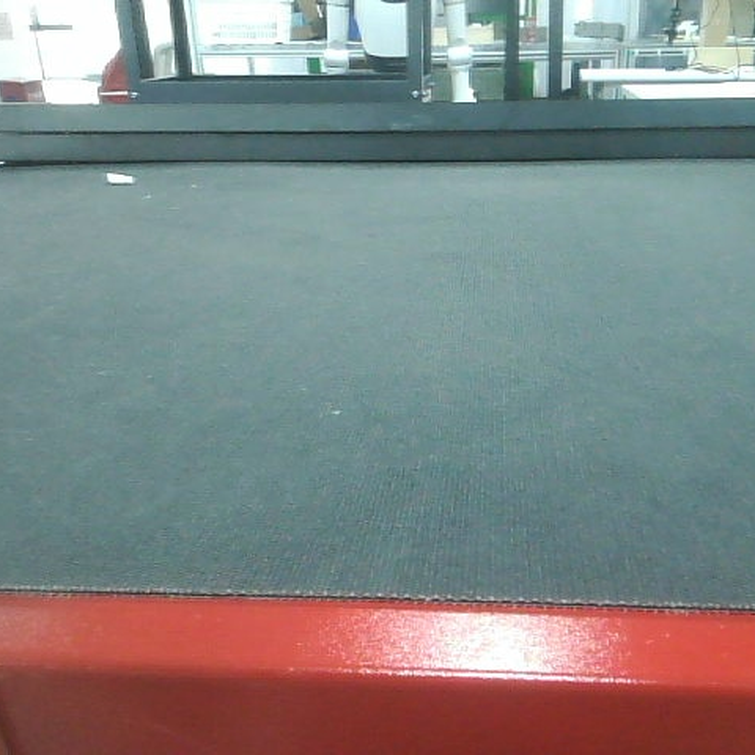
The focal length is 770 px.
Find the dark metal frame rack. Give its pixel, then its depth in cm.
(416, 87), 181.1 cm
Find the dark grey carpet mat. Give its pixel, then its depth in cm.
(707, 383), 42.9 cm
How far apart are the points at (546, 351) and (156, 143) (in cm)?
86.4
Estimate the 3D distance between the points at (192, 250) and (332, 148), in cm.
45.6
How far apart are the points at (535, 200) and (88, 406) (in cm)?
55.9
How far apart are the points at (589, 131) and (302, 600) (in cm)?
91.8
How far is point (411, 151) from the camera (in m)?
1.104
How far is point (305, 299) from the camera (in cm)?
58.0
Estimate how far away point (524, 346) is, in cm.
48.7
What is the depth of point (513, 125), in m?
1.064
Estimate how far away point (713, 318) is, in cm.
51.7
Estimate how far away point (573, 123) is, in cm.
104.9
